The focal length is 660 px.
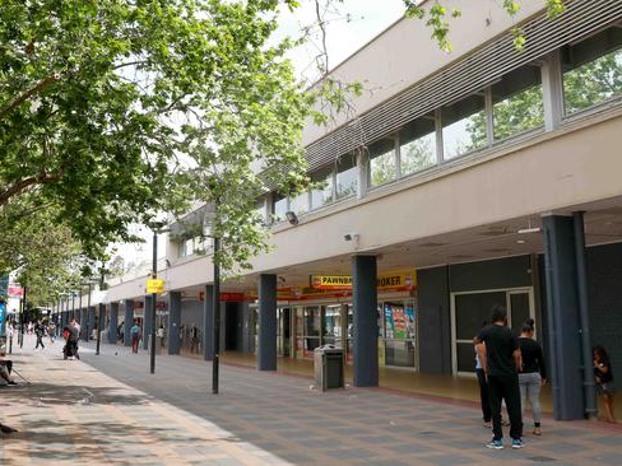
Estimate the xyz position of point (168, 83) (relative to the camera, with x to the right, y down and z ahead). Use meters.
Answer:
(-2.04, -2.15, 9.40)

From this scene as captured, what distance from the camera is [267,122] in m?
12.3

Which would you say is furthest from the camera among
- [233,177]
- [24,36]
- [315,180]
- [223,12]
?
[315,180]

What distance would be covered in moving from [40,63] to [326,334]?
19718 mm

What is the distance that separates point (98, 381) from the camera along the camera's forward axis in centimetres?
1816

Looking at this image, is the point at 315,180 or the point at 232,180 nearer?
the point at 232,180

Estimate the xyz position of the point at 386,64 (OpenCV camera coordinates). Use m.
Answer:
(1.71, -3.83, 15.13)

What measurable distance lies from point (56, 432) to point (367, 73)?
10.7m

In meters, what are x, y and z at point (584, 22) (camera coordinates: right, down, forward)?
(4.08, -3.16, 10.14)

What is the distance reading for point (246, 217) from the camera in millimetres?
13930

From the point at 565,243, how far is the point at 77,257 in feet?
59.4

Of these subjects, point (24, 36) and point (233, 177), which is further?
point (233, 177)

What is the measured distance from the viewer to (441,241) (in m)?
14.5

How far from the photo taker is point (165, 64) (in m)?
9.19

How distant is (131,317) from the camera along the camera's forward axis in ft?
152

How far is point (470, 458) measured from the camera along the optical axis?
8.01m

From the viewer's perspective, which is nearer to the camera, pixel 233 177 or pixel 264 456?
pixel 264 456

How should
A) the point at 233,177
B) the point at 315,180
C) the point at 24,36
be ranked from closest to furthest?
the point at 24,36 → the point at 233,177 → the point at 315,180

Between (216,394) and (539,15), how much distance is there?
392 inches

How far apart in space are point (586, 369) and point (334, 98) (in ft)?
19.3

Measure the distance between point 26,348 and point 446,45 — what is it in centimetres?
3742

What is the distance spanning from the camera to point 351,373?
66.8ft

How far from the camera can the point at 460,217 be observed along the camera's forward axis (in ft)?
41.9
